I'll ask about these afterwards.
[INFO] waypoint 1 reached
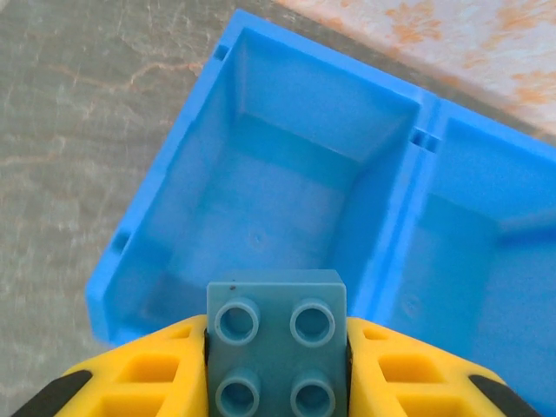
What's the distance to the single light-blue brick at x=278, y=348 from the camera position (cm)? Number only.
7.2
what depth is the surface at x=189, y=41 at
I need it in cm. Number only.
34.8
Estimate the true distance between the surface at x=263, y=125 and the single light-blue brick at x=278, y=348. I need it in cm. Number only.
27.9
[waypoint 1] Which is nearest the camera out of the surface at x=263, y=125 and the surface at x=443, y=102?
surface at x=443, y=102
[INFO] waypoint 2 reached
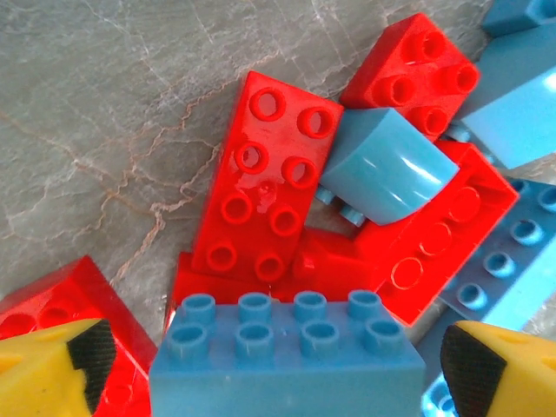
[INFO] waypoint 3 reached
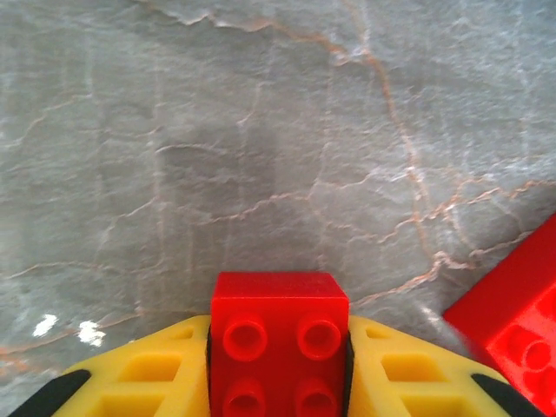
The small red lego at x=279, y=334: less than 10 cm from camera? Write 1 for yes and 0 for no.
1
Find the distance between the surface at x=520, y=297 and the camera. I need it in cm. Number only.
9.3
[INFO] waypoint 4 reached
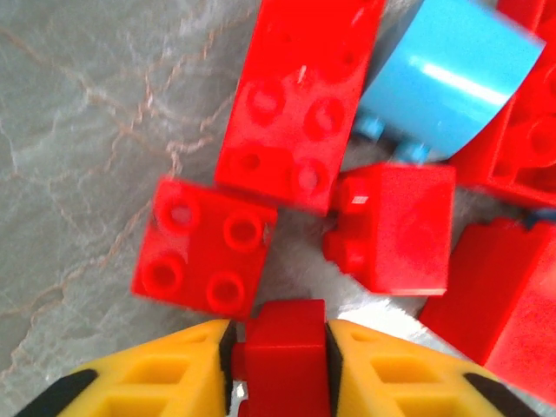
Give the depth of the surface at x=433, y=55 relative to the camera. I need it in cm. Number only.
8.3
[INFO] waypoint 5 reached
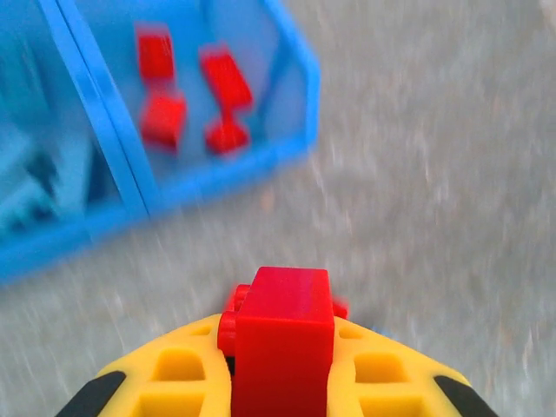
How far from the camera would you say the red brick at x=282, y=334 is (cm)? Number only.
6.3
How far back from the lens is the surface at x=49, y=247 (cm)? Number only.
22.6
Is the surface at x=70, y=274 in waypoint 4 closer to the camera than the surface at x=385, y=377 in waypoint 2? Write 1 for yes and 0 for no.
0
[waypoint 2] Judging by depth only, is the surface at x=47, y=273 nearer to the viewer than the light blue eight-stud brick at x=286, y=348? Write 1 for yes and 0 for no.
0
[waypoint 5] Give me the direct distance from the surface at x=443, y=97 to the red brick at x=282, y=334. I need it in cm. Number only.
46.8
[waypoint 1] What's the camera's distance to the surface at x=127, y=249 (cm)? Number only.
19.2
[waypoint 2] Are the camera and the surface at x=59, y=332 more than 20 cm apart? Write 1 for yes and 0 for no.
0
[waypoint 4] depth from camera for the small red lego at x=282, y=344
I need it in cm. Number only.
7.5
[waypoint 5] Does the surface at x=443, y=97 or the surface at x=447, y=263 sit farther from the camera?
surface at x=443, y=97
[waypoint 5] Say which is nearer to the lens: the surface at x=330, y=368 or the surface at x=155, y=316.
surface at x=330, y=368
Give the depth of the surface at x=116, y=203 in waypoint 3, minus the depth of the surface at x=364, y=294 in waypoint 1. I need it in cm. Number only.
-10.8
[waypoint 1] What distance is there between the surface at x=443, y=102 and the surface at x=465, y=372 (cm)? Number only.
21.3
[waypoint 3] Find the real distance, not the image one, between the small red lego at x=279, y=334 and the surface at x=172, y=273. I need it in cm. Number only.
3.4
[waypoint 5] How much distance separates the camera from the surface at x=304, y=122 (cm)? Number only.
28.5
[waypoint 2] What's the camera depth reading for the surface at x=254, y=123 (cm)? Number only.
10.0
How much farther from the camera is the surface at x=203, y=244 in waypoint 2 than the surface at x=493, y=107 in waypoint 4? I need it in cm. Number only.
2.2
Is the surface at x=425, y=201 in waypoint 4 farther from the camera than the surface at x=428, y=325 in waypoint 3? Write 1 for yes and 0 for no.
0
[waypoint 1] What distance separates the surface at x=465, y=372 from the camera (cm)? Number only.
6.4
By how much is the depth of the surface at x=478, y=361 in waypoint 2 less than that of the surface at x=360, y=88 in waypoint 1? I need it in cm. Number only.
16.0
